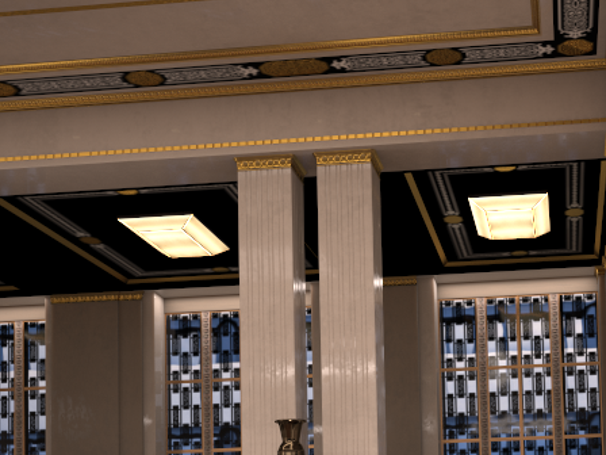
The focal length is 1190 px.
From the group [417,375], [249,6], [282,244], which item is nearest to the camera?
[249,6]

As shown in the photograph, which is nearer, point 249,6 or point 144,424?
point 249,6

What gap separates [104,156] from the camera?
16.2 m

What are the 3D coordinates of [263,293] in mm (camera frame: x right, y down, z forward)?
(-509, 829, 15453)

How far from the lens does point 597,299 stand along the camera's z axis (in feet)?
71.5

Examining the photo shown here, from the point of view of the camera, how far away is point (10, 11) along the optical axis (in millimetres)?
14407

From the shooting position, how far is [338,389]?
14.9 metres

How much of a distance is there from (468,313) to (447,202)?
14.9 feet

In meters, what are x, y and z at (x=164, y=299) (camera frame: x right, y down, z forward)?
(-2.66, 1.40, 23.58)

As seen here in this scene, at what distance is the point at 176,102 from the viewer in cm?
1619

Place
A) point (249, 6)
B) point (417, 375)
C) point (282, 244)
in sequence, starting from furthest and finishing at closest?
1. point (417, 375)
2. point (282, 244)
3. point (249, 6)

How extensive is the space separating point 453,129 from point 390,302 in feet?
23.5

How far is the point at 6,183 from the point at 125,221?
2.38 m

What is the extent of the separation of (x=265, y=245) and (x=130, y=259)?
6.36 meters

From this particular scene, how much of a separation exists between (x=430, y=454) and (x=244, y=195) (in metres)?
7.48

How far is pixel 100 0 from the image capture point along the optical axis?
14.1 m

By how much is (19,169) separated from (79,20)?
8.93 ft

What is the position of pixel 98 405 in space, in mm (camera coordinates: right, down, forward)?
(-3835, 3307, 22644)

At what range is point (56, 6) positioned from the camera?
14.3 meters

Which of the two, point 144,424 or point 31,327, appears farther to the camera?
point 31,327

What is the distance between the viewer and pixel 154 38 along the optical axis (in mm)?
14989

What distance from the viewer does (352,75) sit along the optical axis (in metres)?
15.7

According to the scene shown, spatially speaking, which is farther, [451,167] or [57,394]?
[57,394]
